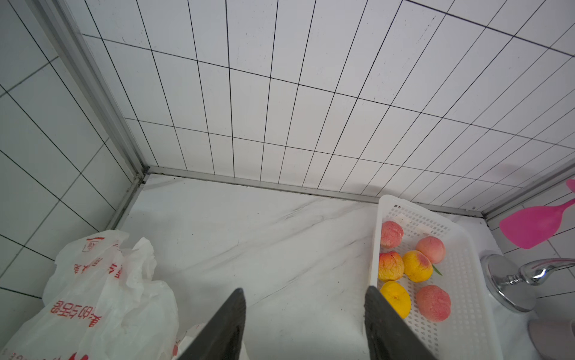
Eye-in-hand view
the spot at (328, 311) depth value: 44.5 cm
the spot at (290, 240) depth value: 51.3 cm
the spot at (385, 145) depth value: 52.1 cm
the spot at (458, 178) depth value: 61.1 cm
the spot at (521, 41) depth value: 34.8 cm
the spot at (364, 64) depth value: 37.9 cm
